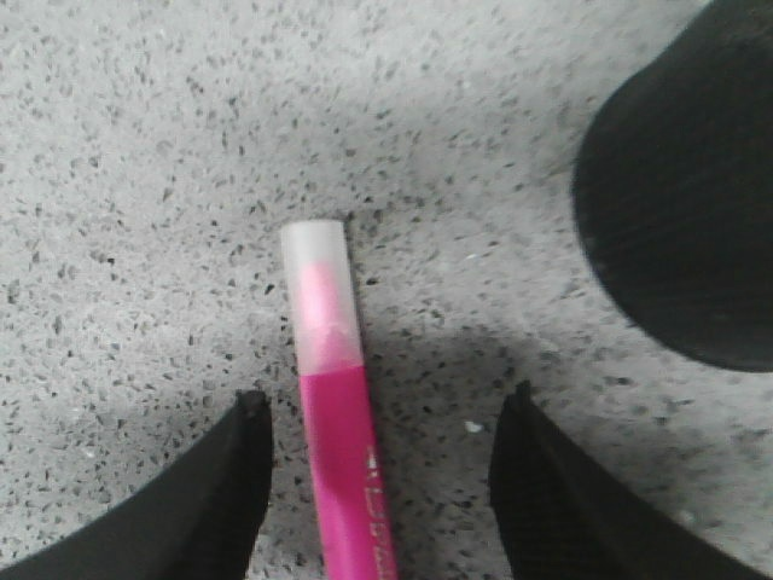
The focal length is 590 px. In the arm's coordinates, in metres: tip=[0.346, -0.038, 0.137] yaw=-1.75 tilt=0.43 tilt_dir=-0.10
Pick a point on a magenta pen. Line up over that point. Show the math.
Magenta pen: pixel (341, 436)
Spot straight below the gripper: (386, 411)
Offset right in the picture ≈ -0.009 m
Offset up in the picture ≈ -0.004 m
Picture right, in the arm's axes = (cos(yaw), sin(yaw)) = (cos(-1.75), sin(-1.75)) = (-0.178, -0.984)
Picture up, in the arm's axes = (-sin(yaw), cos(yaw)) = (0.984, -0.178)
Move = offset right × picture right + offset up × picture up = -0.009 × (-0.178, -0.984) + (-0.004) × (0.984, -0.178) = (-0.002, 0.010) m
New position = tip + move = (0.346, -0.038) + (-0.002, 0.010) = (0.344, -0.028) m
Length of the move = √((-0.002)² + 0.010²) = 0.010 m
Lined up before the move (within 0.02 m)? 0.010 < 0.02, so yes
